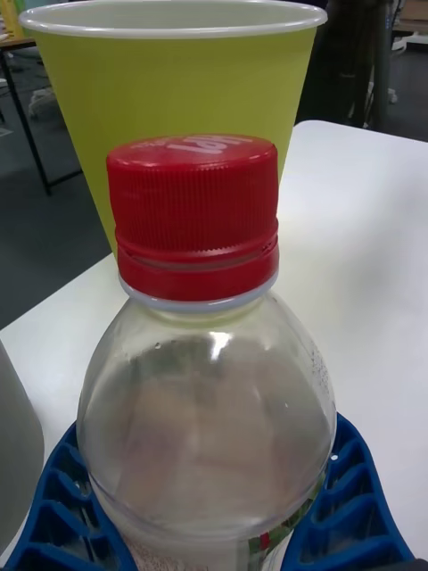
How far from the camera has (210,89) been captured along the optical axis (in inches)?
7.82

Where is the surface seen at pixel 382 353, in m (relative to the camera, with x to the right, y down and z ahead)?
(0.151, 0.060, 0.312)

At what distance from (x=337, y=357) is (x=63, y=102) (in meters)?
0.292

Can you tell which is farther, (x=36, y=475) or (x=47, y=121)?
(x=47, y=121)

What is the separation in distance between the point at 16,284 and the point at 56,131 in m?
1.709

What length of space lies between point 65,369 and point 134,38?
0.814ft

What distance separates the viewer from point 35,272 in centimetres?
148.9

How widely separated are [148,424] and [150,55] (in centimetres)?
18.2

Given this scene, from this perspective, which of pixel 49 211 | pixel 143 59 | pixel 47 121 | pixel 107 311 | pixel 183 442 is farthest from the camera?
pixel 47 121

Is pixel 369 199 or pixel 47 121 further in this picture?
pixel 47 121

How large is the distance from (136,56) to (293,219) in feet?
1.080

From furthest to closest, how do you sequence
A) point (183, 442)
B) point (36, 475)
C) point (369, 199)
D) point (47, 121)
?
1. point (47, 121)
2. point (369, 199)
3. point (36, 475)
4. point (183, 442)

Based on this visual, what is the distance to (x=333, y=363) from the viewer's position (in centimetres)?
30.4

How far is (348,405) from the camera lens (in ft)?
0.904

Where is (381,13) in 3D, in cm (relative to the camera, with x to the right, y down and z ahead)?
(47.0, -76.3, 97.1)

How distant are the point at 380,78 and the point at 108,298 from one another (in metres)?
1.088

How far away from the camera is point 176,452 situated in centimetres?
8.7

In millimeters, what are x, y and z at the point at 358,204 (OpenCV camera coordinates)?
(209, -118, 501)

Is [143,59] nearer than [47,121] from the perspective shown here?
Yes

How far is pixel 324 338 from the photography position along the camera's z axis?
0.325m

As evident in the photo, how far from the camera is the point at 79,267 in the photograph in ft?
4.959

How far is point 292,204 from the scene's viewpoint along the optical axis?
0.502m

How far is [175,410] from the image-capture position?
0.287ft
